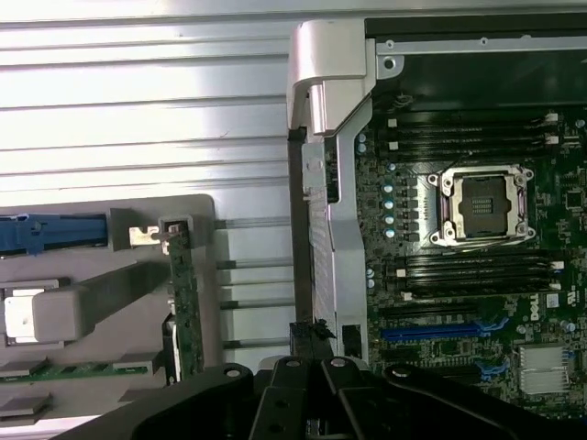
Can you tell how far point [260, 157] is from the camera, in inches? Round it. Write numbers in words.
Answer:
Fourteen inches
30 inches — is point [458, 88] closer than that to the camera? Yes or no?
Answer:
Yes
please estimate depth for point [459, 66]
Report lengths in inches. Round it. Write numbers in words.
Answer:
Eight inches
Please tell me the depth of point [330, 86] as seen from the camera. Report lengths in inches. Round it. Write numbers in words.
Answer:
Seven inches
